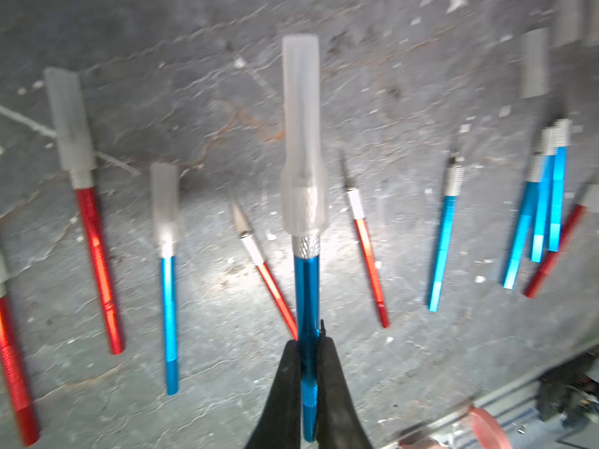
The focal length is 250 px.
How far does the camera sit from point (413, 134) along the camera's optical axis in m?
0.162

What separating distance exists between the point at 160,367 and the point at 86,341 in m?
0.045

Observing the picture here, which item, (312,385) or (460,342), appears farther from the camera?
(460,342)

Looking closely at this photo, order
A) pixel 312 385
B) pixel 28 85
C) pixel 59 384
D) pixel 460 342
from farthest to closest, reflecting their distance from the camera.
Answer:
pixel 460 342 > pixel 59 384 > pixel 28 85 > pixel 312 385

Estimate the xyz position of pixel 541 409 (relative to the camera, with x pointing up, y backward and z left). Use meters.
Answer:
(-0.216, -0.308, -0.302)

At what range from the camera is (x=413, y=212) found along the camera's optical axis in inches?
7.14

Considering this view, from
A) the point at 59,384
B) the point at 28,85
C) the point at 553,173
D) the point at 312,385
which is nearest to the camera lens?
the point at 312,385

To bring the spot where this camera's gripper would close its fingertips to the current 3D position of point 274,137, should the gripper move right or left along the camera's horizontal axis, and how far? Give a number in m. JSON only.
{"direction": "left", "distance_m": 0.019}

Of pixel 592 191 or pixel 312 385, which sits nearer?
pixel 312 385

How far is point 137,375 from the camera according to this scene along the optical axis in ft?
0.557

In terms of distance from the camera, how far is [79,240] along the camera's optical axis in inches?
5.44

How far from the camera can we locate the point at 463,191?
0.186 m

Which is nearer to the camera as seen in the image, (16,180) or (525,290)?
(16,180)

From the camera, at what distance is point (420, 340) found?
0.738ft

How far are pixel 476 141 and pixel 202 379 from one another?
25.1cm

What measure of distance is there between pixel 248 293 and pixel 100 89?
5.03 inches

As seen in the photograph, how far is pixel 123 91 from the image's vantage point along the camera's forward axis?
0.122 metres

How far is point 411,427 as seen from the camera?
262 mm

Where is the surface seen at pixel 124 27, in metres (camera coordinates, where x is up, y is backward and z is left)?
(0.084, -0.115, 0.079)

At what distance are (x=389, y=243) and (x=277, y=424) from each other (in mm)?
146

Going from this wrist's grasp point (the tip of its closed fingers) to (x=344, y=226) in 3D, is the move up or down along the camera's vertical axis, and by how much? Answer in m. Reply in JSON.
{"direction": "up", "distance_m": 0.046}

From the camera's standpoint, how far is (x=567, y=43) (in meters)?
0.168

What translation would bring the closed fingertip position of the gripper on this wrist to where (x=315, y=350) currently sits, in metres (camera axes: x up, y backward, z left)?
(0.008, 0.011, -0.001)

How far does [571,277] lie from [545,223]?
0.089 metres

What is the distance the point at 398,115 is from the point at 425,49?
39 millimetres

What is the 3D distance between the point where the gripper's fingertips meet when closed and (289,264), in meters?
0.078

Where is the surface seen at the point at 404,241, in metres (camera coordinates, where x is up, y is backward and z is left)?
(-0.011, -0.187, -0.079)
